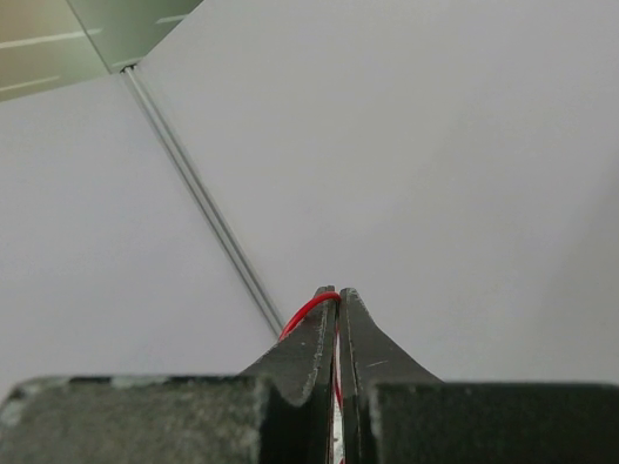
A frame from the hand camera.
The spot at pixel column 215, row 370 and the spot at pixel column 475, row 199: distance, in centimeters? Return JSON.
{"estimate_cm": 66.4}
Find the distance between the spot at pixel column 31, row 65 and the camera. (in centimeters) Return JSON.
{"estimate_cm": 193.9}
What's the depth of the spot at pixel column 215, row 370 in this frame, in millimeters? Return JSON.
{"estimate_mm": 1018}
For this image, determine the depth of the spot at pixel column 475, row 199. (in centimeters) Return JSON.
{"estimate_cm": 71.6}
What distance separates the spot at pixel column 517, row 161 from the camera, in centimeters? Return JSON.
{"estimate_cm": 65.3}
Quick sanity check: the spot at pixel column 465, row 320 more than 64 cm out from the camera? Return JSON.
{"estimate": true}
